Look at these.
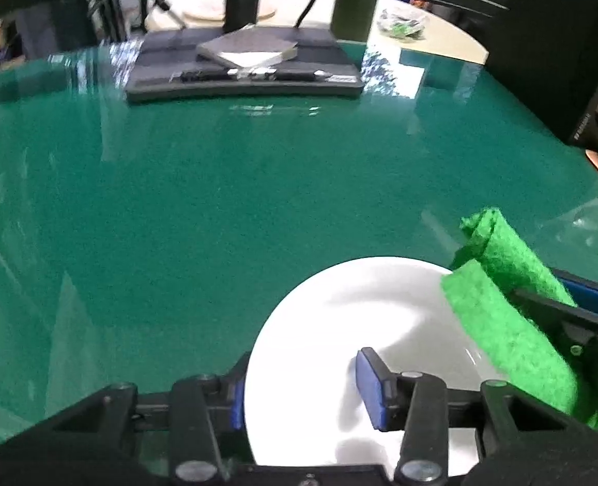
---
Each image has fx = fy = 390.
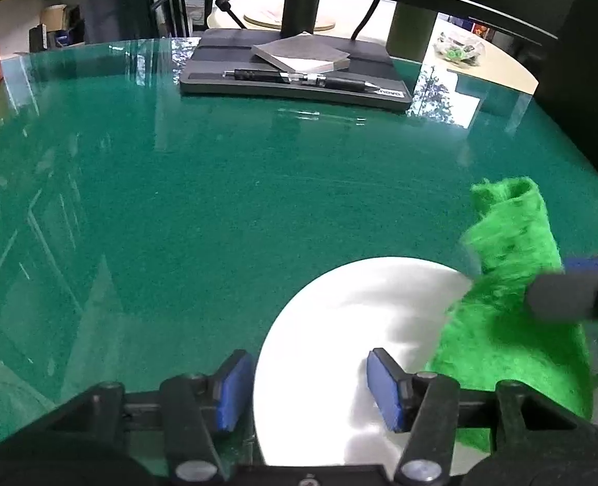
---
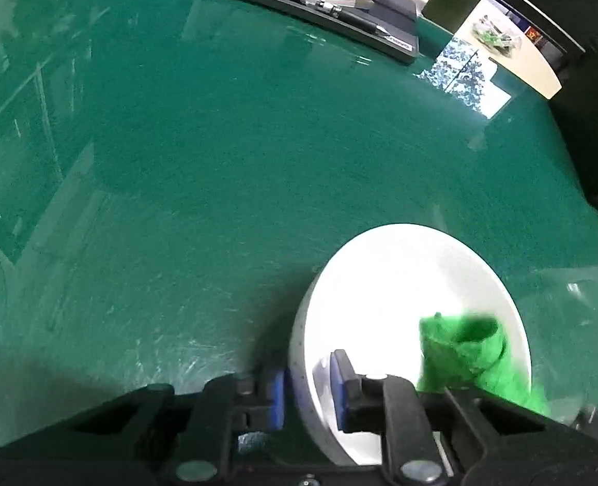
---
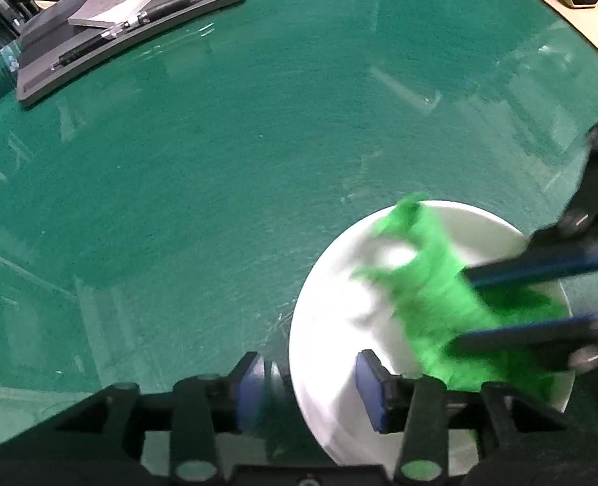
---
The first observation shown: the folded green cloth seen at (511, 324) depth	12.1 cm
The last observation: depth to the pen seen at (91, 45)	25.3 cm
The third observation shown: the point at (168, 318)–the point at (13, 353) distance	7.6 cm
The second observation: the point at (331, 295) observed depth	14.1 cm
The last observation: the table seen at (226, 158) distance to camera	21.9 cm
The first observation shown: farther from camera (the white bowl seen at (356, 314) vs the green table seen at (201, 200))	the green table
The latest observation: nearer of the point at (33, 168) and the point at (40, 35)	the point at (33, 168)
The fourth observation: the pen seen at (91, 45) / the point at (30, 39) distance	12.1 cm
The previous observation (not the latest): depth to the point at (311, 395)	11.9 cm
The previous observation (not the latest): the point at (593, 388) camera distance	23.0 cm
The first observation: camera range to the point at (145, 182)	23.7 cm
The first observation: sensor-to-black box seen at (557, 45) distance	34.5 cm
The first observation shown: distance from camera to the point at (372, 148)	29.1 cm
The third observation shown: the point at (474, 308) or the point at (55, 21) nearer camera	the point at (474, 308)
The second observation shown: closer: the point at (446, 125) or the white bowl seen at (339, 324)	the white bowl seen at (339, 324)
